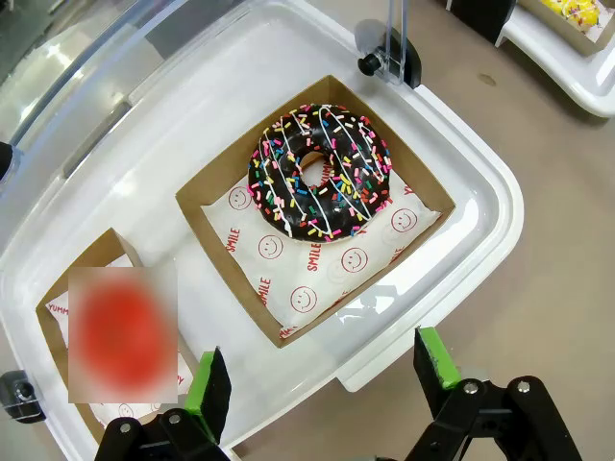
Prompt: How far does the camera sit from the sprinkled donut located at (328, 211)? Roughly is fine. Spell it out.
Response: twenty-one centimetres

Prompt: I'm curious how wide the sprinkled donut located at (328, 211) is. Roughly is fine. Spell it out.
Response: nine centimetres

Prompt: What's the depth of the white display tray located at (233, 76) in this frame? Roughly is fine. Spell it out.
Response: twenty-eight centimetres

